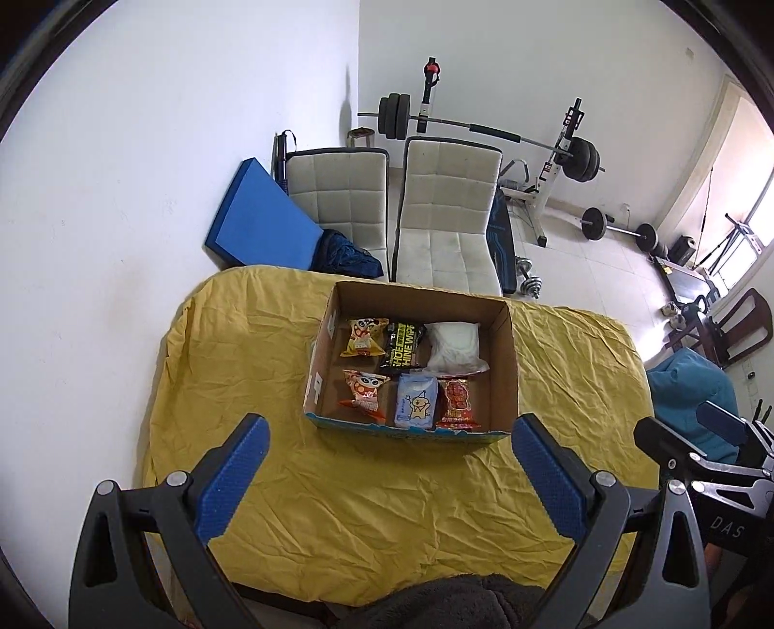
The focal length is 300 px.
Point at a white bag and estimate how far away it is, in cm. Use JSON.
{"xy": [455, 347], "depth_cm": 52.0}
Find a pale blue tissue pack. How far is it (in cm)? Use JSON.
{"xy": [415, 400], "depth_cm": 49.2}
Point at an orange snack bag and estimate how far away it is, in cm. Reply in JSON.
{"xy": [363, 395], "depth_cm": 47.3}
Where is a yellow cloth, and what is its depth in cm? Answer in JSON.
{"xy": [387, 508], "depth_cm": 42.8}
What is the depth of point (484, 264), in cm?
114.6
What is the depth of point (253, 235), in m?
0.721
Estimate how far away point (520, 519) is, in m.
0.417
